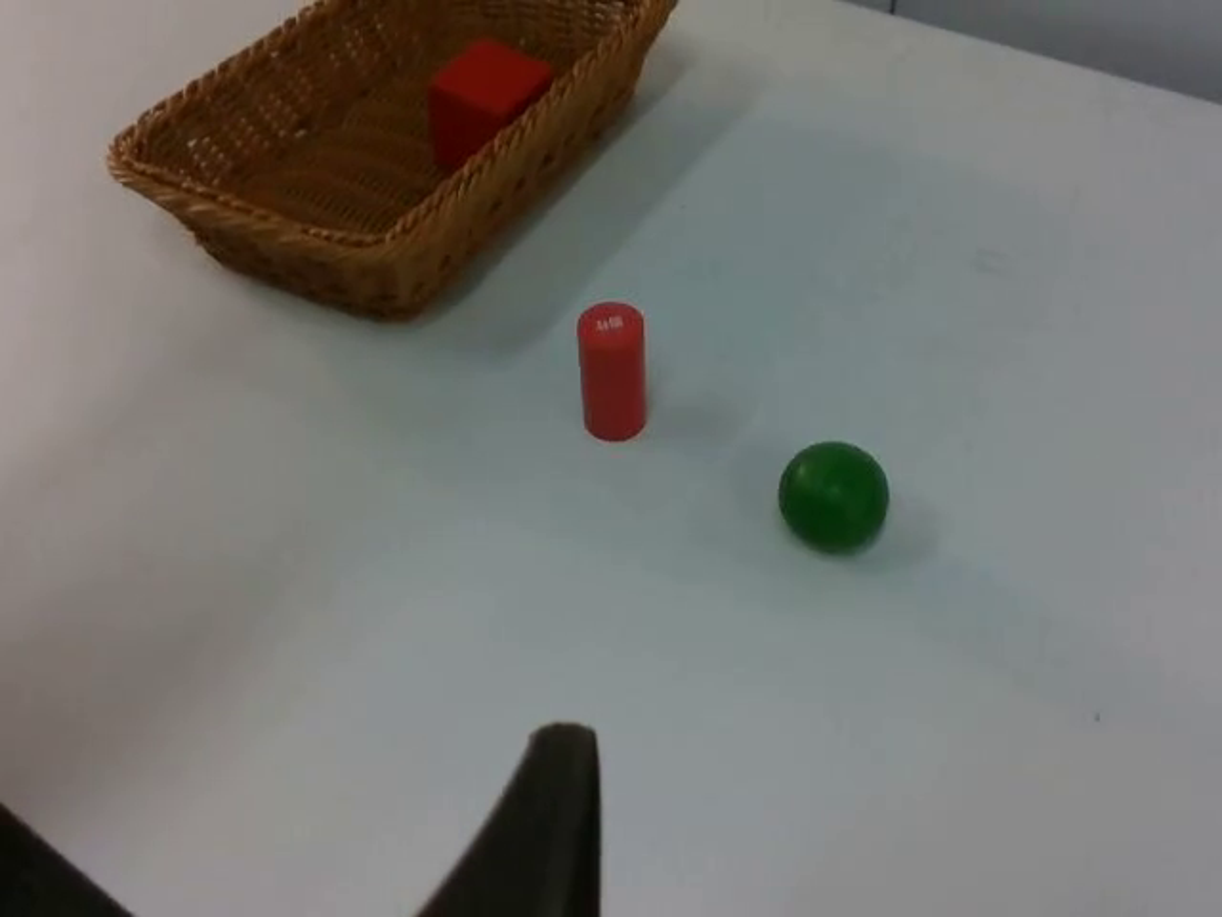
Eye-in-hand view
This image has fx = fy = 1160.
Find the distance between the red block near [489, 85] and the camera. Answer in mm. 602 mm
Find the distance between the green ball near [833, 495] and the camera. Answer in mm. 460 mm
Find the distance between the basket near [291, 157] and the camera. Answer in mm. 667 mm
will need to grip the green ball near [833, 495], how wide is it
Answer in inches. 1.7 in
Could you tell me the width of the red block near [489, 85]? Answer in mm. 63 mm
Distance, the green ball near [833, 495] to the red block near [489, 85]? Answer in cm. 29.5 cm
